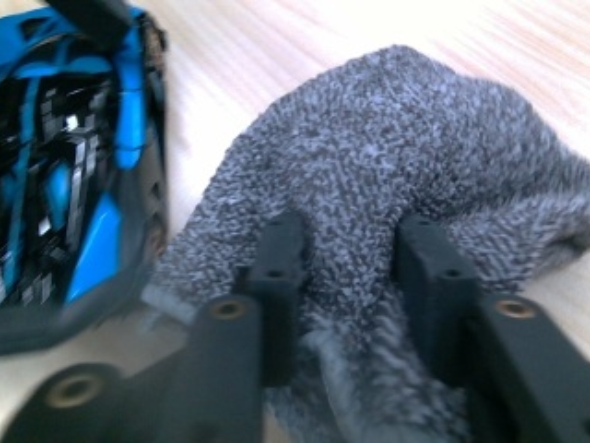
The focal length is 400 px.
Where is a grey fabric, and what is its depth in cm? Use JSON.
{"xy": [401, 185], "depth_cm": 8.8}
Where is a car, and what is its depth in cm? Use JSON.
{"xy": [50, 176], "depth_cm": 12.0}
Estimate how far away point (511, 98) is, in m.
0.097
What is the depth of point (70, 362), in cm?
12.9
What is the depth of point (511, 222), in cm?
9.1
